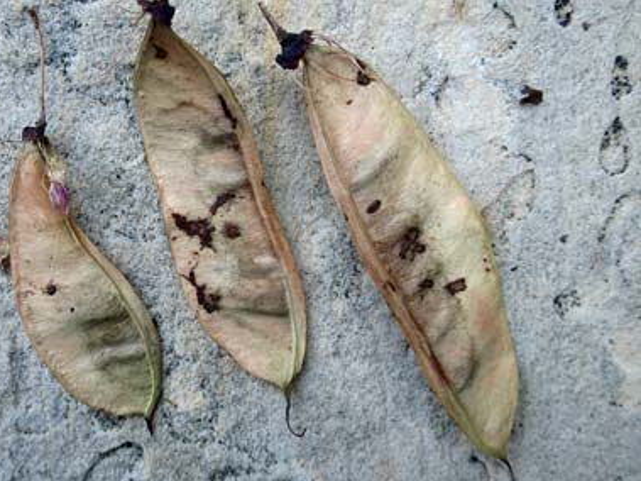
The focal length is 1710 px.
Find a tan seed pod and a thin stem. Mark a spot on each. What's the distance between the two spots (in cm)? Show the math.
Tan seed pod: at (217, 204), depth: about 25.5 cm
Thin stem: at (41, 66), depth: about 26.2 cm
Gap across the image: about 3.4 cm
Depth gap = 26.2 - 25.5 = 0.7 cm
Total distance = sqrt(gap across the image^2 + depth gap^2) = sqrt(3.4^2 + 0.7^2) = 3.5 cm
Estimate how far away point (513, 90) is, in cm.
25.9
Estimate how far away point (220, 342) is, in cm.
25.6
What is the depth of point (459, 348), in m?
0.250
